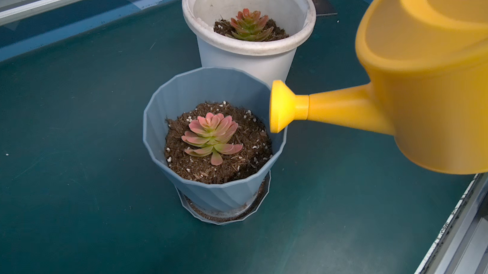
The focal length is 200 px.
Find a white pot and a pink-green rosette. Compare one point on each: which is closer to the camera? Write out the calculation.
White pot: at (242, 56), depth ≈ 22.5 cm
Pink-green rosette: at (250, 25), depth ≈ 26.9 cm
Depths: 22.5 < 26.9
Closer to the camera: white pot
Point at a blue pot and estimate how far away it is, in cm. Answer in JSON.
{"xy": [211, 189], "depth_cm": 16.7}
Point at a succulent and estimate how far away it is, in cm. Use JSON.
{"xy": [211, 138], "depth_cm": 21.1}
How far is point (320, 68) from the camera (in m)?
0.423
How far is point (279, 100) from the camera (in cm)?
15.9
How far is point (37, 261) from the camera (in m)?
0.240
